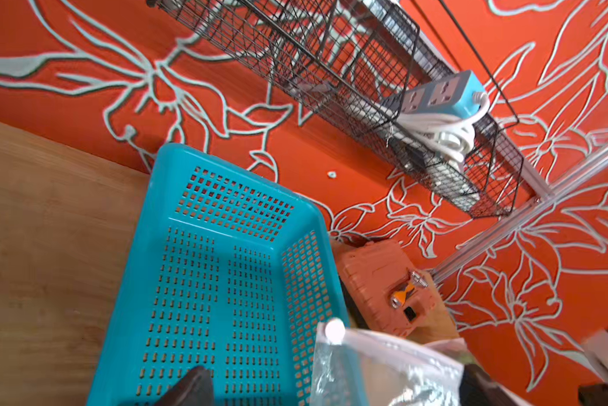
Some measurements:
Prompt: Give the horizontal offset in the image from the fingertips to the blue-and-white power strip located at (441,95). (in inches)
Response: Right: 4.9 inches

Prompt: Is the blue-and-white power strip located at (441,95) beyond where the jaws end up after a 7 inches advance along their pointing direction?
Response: Yes

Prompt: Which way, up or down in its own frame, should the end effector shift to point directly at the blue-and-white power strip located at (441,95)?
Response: Up

